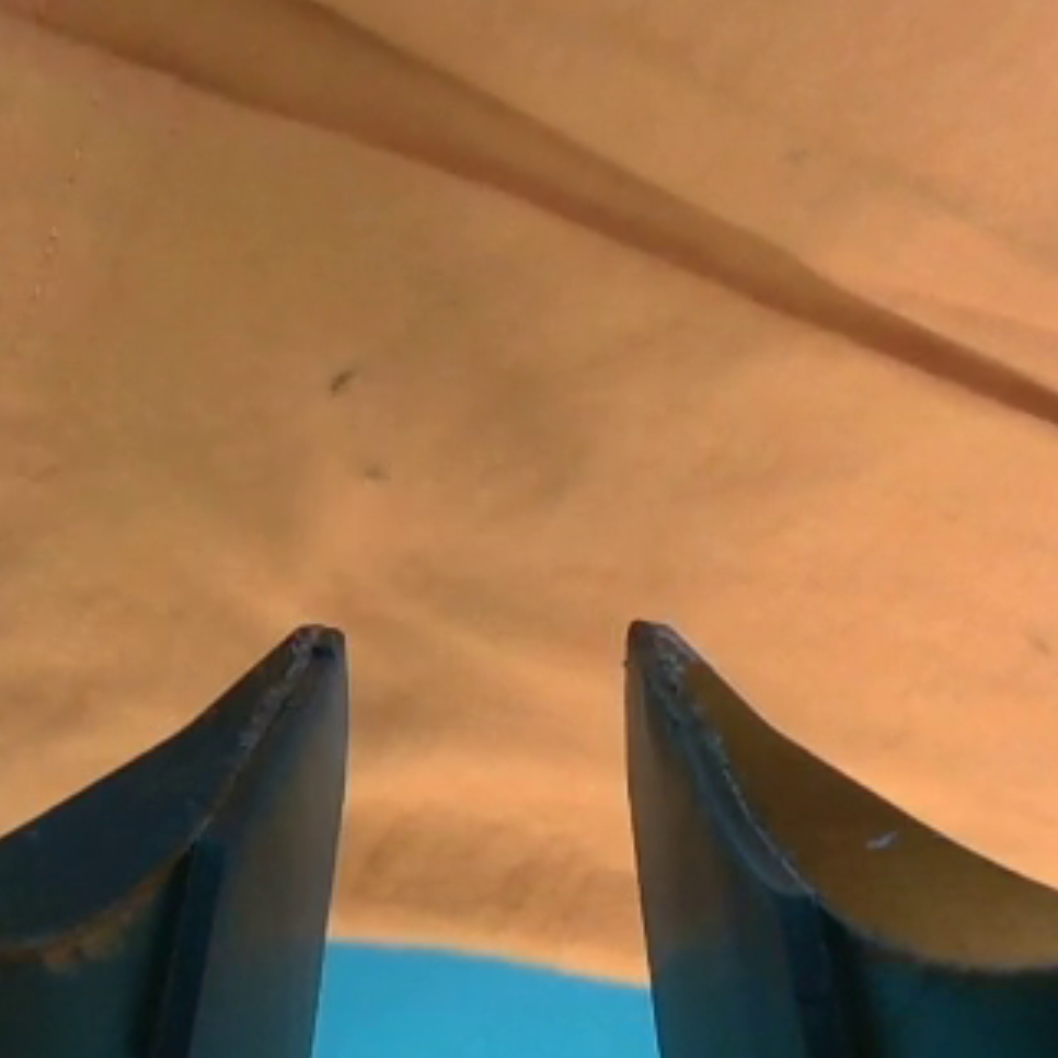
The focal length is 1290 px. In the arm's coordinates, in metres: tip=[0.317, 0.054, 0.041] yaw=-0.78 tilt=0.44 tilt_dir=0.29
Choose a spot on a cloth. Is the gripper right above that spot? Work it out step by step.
Cloth: pixel (832, 192)
Where the gripper would land: (442, 551)
Gap right in the image ≈ 0.048 m
Gap up in the image ≈ 0.046 m
Image right, in the arm's axes = (cos(yaw), sin(yaw)) = (cos(-0.78), sin(-0.78)) = (0.711, -0.703)
Image up, in the arm's axes = (-sin(yaw), cos(yaw)) = (0.703, 0.711)
Move = gap right · image right + gap up · image up = 0.048 · (0.711, -0.703) + 0.046 · (0.703, 0.711) = (0.066, -0.001) m
Target = tip + move = (0.317, 0.054) + (0.066, -0.001) = (0.383, 0.053) m
Length of the move = √(0.066² + (-0.001)²) = 0.066 m
Lined up (within 0.02 m)? 0.066 ≥ 0.02, so no
